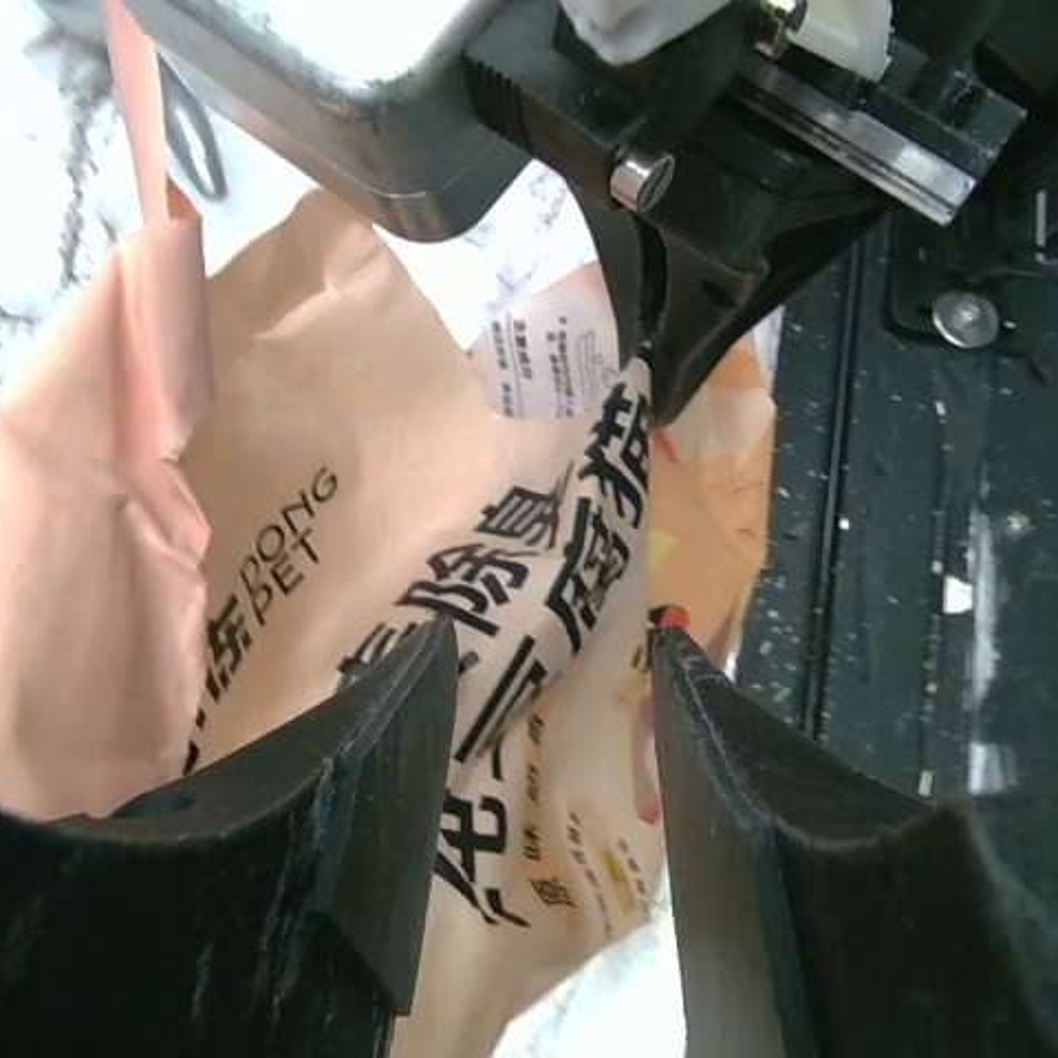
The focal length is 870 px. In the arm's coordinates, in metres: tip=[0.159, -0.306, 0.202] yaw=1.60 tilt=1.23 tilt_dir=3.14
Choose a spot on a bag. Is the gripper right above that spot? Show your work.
Bag: at (371, 494)
Going straight down, the gripper lands at: (549, 670)
Offset right in the picture ≈ -0.038 m
Offset up in the picture ≈ 0.038 m
Picture right, in the arm's axes = (cos(yaw), sin(yaw)) = (cos(1.60), sin(1.60)) = (-0.029, 1.000)
Picture up, in the arm's axes = (-sin(yaw), cos(yaw)) = (-1.000, -0.029)
Move = offset right * picture right + offset up * picture up = -0.038 * (-0.029, 1.000) + 0.038 * (-1.000, -0.029) = (-0.037, -0.039) m
Goal = tip + move = (0.159, -0.306) + (-0.037, -0.039) = (0.122, -0.345) m
Distance to move = sqrt((-0.037)^2 + (-0.039)^2) = 0.054 m
Lined up (within 0.02 m)? 0.054 >= 0.02, so no
